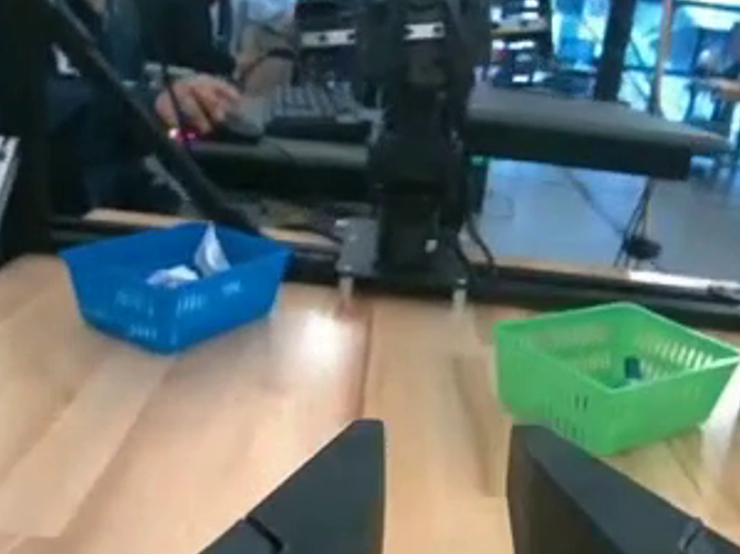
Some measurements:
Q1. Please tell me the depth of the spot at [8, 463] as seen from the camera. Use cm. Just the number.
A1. 43.1

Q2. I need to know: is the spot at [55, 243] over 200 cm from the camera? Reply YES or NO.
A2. NO.

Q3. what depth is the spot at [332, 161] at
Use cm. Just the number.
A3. 105.9

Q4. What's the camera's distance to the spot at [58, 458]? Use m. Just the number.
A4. 0.441

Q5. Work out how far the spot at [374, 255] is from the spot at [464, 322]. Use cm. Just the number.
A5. 12.6

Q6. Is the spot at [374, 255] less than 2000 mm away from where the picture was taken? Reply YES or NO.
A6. YES.

